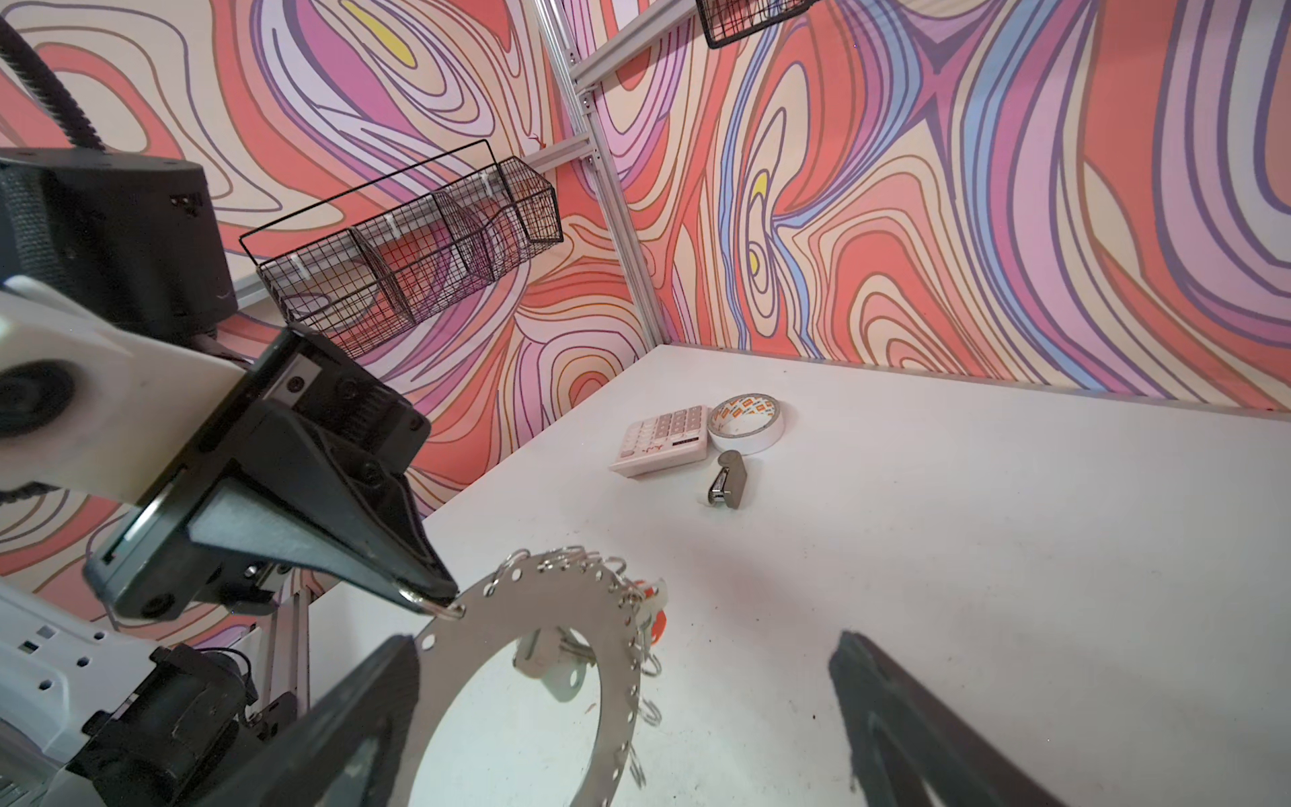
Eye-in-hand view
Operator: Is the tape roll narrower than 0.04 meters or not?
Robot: no
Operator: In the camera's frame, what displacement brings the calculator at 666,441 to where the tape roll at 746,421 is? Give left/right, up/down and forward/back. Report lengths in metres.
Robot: 0.097 meters to the right, then 0.024 meters up, then 0.020 meters back
